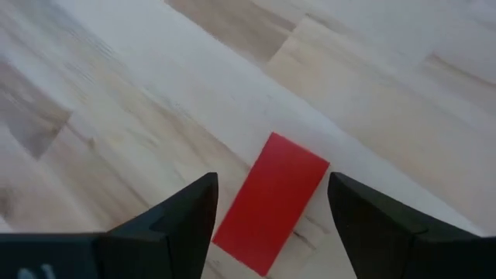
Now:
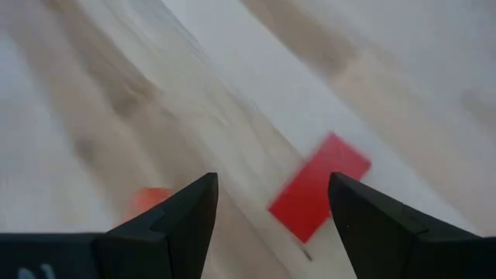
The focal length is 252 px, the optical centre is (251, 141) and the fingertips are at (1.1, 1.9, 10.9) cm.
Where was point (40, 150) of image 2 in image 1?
out of view
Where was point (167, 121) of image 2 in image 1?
[88, 150]
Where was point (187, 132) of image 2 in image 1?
[113, 159]
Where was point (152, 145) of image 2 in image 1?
[76, 182]
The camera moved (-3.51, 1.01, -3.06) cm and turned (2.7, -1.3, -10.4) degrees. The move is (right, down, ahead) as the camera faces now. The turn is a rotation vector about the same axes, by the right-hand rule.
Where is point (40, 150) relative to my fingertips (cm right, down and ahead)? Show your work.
Match in image 1: out of view, so can't triangulate
Estimated depth ≈ 20.7 cm
Right of the camera ≈ -17.6 cm
Down from the camera ≈ 0.8 cm
Offset = (right, down, depth) - fingertips = (-17.6, 0.8, 20.7) - (1.1, 1.9, 10.9) = (-18.7, -1.1, 9.8) cm
Is that point where the fingertips would close? no
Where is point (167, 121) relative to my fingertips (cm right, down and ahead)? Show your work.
Match in image 1: (88, 150)
Lens distortion: small
With the camera's turn undone = (88, 150) rotated by (-2.7, 1.3, 10.4) degrees = (96, 133)
Disparity in x = 96 - 167 = -71 px
Pixels from centre = 96 - 251 = -155 px
Depth = (focal length · move right - pixels from centre · move ahead) / disparity = (252 · (-3.51) - (-155) · (-3.06)) / (-71) = (-884.52 - 474.3) / (-71) = -1358.82 / (-71) = 19.1 cm
Right of the camera = (x - centre x) · depth / focal length = (167 - 251) · 19.1 / 252 = -6.4 cm
Down from the camera = (y - centre y) · depth / focal length = (121 - 141) · 19.1 / 252 = -1.5 cm
Offset = (right, down, depth) - fingertips = (-6.4, -1.5, 19.1) - (1.1, 1.9, 10.9) = (-7.5, -3.4, 8.2) cm
Is that point where the fingertips would close? no
